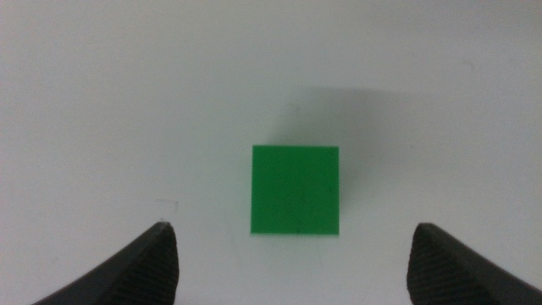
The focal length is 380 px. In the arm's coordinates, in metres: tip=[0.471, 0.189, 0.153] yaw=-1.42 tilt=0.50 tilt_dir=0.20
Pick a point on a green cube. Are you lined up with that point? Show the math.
Green cube: at (295, 190)
Where the gripper would land: (287, 232)
Offset right in the picture ≈ 0.005 m
Offset up in the picture ≈ 0.024 m
Picture right, in the arm's axes = (cos(yaw), sin(yaw)) = (cos(-1.42), sin(-1.42)) = (0.150, -0.989)
Picture up, in the arm's axes = (-sin(yaw), cos(yaw)) = (0.989, 0.150)
Move = offset right × picture right + offset up × picture up = 0.005 × (0.150, -0.989) + 0.024 × (0.989, 0.150) = (0.024, -0.001) m
New position = tip + move = (0.471, 0.189) + (0.024, -0.001) = (0.495, 0.188) m
Length of the move = √(0.024² + (-0.001)²) = 0.024 m
Lined up (within 0.02 m)? 0.024 ≥ 0.02, so no
